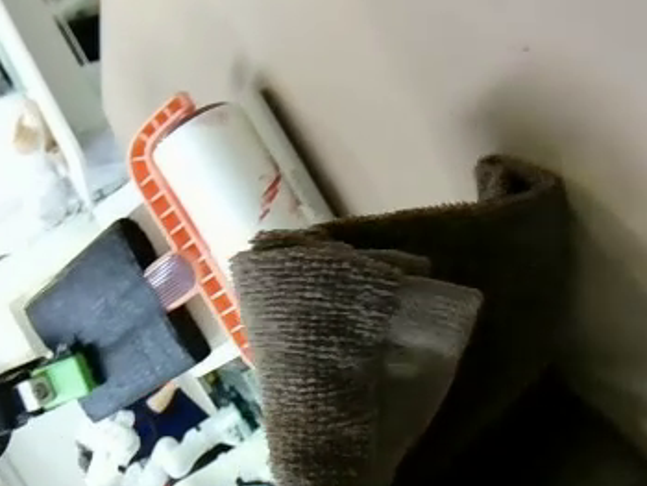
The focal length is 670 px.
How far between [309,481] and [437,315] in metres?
0.04

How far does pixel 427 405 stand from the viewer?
0.396ft

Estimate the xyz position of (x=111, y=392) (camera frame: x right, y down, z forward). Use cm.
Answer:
(-11.0, 7.6, 33.1)

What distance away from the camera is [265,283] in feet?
0.38

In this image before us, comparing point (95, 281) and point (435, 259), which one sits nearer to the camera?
point (435, 259)

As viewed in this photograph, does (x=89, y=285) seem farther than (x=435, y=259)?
Yes

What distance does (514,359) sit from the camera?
0.501 ft

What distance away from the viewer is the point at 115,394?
1.081 feet

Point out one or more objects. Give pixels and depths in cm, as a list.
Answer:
- cloth (448, 376): 12.1 cm

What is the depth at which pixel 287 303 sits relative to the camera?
11.5 cm

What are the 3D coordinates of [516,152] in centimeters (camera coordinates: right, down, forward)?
(5.4, -2.6, 18.3)

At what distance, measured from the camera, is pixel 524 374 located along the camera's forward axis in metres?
0.16

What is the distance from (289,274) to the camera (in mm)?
115

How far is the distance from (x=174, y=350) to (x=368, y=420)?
0.21 metres

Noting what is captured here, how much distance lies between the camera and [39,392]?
13.11 inches

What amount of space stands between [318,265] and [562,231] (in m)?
0.08

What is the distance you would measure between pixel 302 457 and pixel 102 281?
0.761 ft
